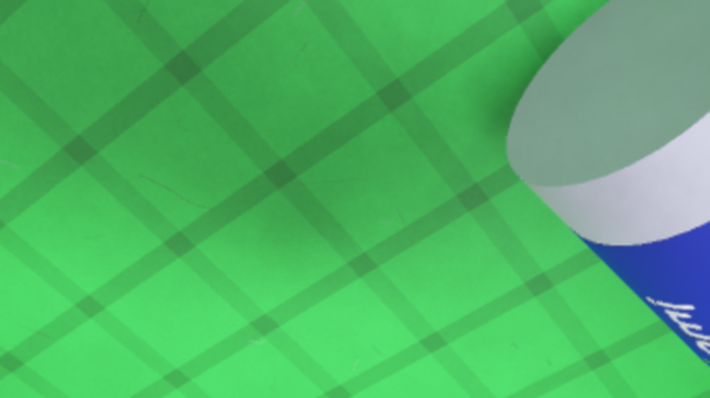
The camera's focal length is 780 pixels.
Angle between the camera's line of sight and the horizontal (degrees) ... 60
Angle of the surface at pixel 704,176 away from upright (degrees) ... 86
